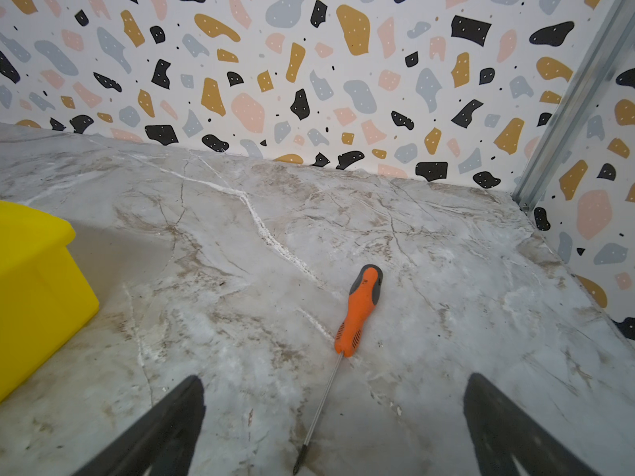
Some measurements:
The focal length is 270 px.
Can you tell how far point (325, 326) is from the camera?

about 8.9 inches

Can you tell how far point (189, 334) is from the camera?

about 8.6 inches

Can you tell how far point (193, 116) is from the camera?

about 19.0 inches

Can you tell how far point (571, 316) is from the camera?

about 9.6 inches

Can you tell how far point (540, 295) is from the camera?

about 10.3 inches

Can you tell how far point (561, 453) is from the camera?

about 2.3 inches

